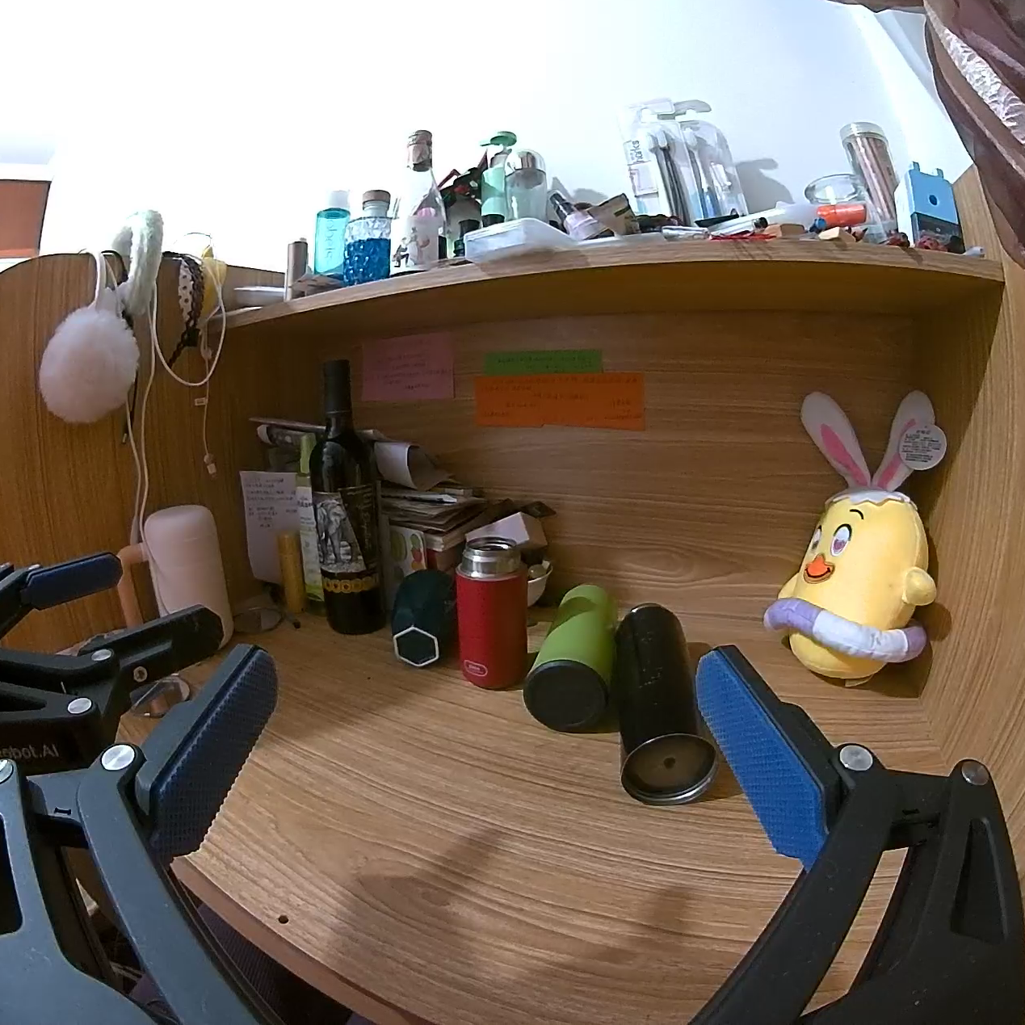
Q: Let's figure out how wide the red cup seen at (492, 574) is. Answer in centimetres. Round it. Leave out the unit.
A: 6
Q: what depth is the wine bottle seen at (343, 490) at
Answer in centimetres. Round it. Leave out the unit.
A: 49
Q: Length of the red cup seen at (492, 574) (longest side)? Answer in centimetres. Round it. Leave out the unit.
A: 13
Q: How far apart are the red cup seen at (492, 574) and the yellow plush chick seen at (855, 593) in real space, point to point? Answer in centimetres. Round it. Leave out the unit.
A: 31
